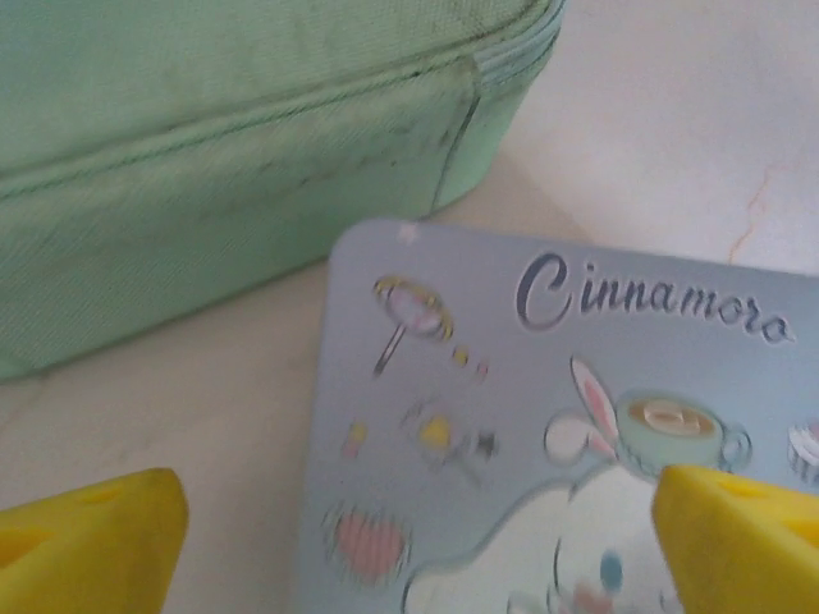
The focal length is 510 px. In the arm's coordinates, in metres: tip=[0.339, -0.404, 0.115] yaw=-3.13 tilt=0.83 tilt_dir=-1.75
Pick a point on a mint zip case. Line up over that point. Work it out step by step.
Mint zip case: at (218, 166)
Going straight down, the gripper lands at: (402, 494)
Error right in the picture ~ -0.047 m
Error up in the picture ~ 0.078 m
Picture right, in the arm's axes = (cos(yaw), sin(yaw)) = (cos(-3.13), sin(-3.13)) = (-1.000, -0.012)
Picture up, in the arm's axes = (-sin(yaw), cos(yaw)) = (0.012, -1.000)
Move = error right * picture right + error up * picture up = -0.047 * (-1.000, -0.012) + 0.078 * (0.012, -1.000) = (0.048, -0.077) m
Target = tip + move = (0.339, -0.404) + (0.048, -0.077) = (0.387, -0.481) m
Distance to move = sqrt(0.048**2 + (-0.077)**2) = 0.091 m
Lined up before the move (within 0.02 m)? 0.091 >= 0.02, so no
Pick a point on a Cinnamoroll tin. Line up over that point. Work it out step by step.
Cinnamoroll tin: at (538, 409)
Going straight down, the gripper lands at: (402, 494)
Error right in the picture ~ 0.032 m
Error up in the picture ~ 0.019 m
Picture right, in the arm's axes = (cos(yaw), sin(yaw)) = (cos(-3.13), sin(-3.13)) = (-1.000, -0.012)
Picture up, in the arm's axes = (-sin(yaw), cos(yaw)) = (0.012, -1.000)
Move = error right * picture right + error up * picture up = 0.032 * (-1.000, -0.012) + 0.019 * (0.012, -1.000) = (-0.032, -0.019) m
Target = tip + move = (0.339, -0.404) + (-0.032, -0.019) = (0.307, -0.423) m
Distance to move = sqrt((-0.032)**2 + (-0.019)**2) = 0.037 m
Lined up before the move (within 0.02 m)? 0.037 >= 0.02, so no
